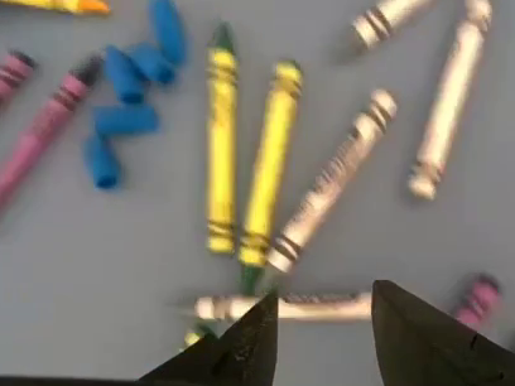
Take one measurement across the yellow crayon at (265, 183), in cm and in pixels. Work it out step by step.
True span ≈ 9.0 cm
Endpoints: (242, 292), (291, 62)
Span in the image = √((291 − 242)² + (292 − 62)²) = 235 px
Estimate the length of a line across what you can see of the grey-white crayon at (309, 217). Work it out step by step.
True span ≈ 9.0 cm
Endpoints: (259, 293), (390, 95)
Span in the image = √((390 − 259)² + (293 − 95)²) = 237 px
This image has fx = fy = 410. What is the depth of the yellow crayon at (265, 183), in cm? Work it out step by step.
Depth = focal length × true span / span in the image = 410 × 9.0 / 235 = 15.7 cm
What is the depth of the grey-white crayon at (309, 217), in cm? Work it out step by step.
Depth = focal length × true span / span in the image = 410 × 9.0 / 237 = 15.6 cm
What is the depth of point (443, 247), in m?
0.156
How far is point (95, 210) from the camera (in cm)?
16.5
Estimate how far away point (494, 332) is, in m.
0.153
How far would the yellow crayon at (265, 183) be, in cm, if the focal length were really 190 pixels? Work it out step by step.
Depth = focal length × true span / span in the image = 190 × 9.0 / 235 = 7.3 cm
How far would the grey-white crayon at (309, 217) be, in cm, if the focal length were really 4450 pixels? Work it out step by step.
Depth = focal length × true span / span in the image = 4450 × 9.0 / 237 = 169.0 cm
